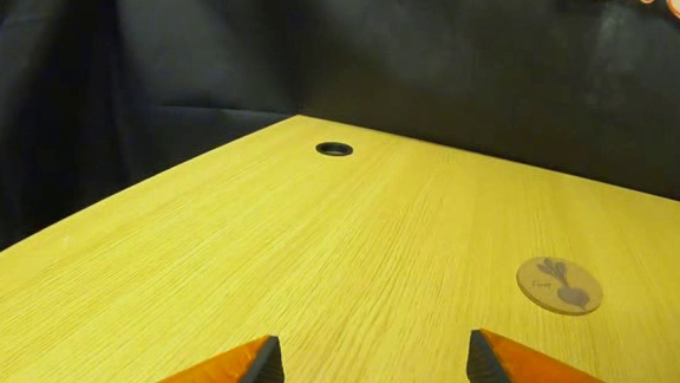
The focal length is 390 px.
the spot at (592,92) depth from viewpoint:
0.470 m.
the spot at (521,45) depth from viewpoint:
0.481 m.
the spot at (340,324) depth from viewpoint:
0.231 m.
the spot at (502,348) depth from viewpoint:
0.126 m.
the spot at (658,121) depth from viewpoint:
0.439 m.
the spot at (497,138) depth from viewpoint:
0.566 m.
